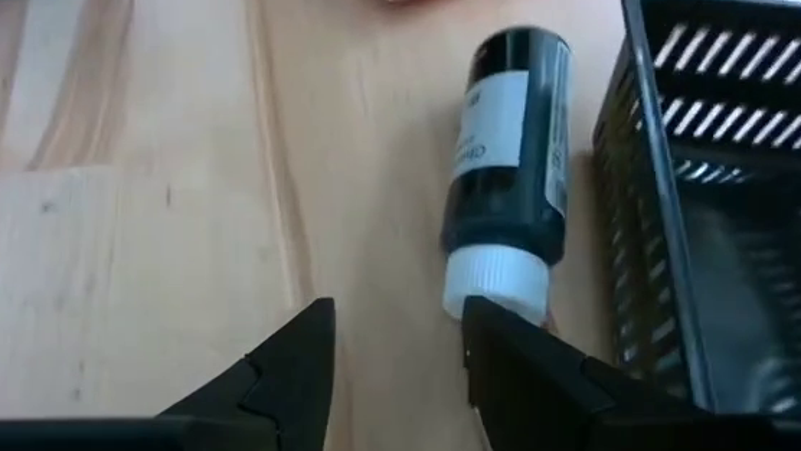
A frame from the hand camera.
<question>For alignment with the dark bottle at (510,147), what lateral step should the arm take in cm?</question>
<answer>3.0 centimetres to the right</answer>
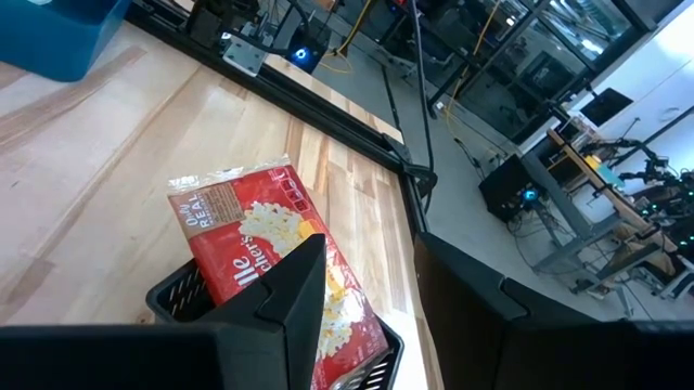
<question>For alignment with the red popcorn bag at (271,249), what lateral step should the arm take in cm?</question>
<answer>6.0 centimetres to the left</answer>
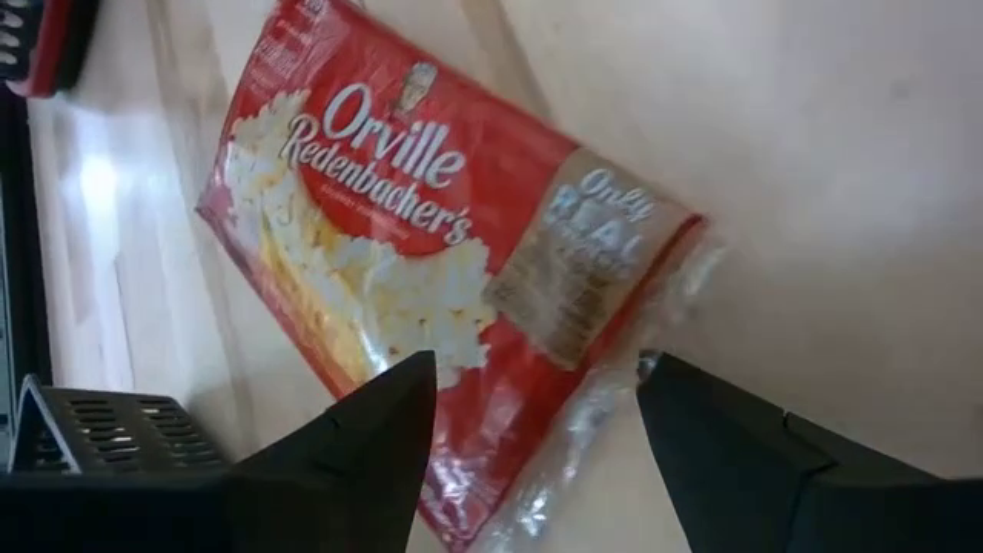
<question>For alignment with the red popcorn bag at (446,263), what lateral step should the arm take in cm?</question>
<answer>2.2 centimetres to the left</answer>
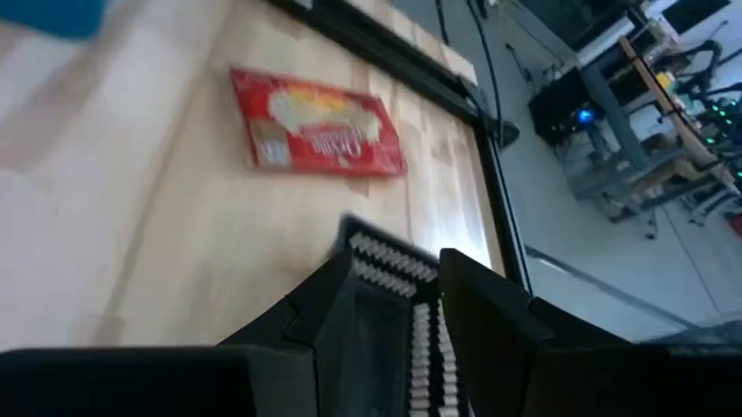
<question>For alignment with the black basket at (383,266), what lateral step should the arm take in cm?</question>
<answer>0.1 centimetres to the left</answer>
